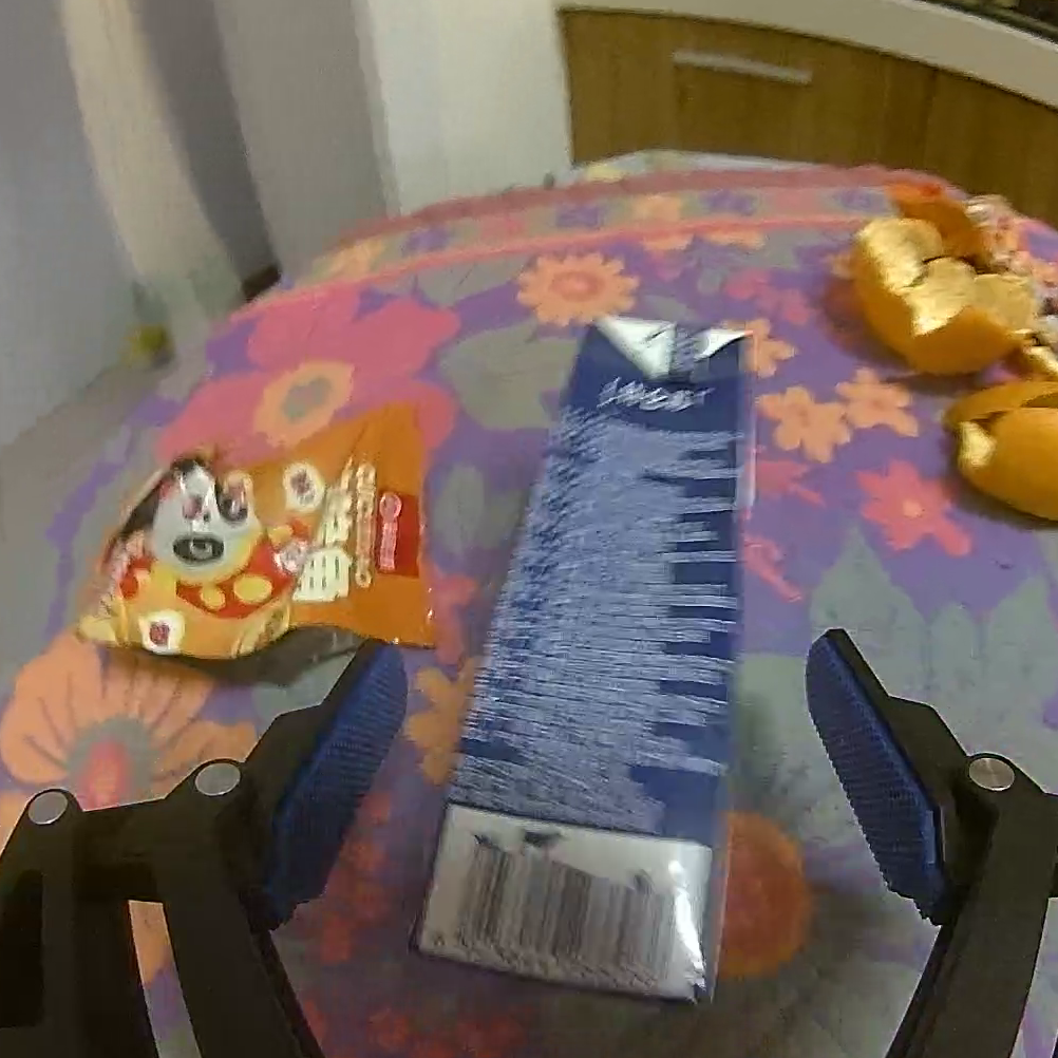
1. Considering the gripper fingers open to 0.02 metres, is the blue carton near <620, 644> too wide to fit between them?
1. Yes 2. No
1
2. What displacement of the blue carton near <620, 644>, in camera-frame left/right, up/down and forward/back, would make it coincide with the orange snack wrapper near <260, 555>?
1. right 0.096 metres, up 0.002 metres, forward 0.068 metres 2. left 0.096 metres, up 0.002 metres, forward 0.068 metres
2
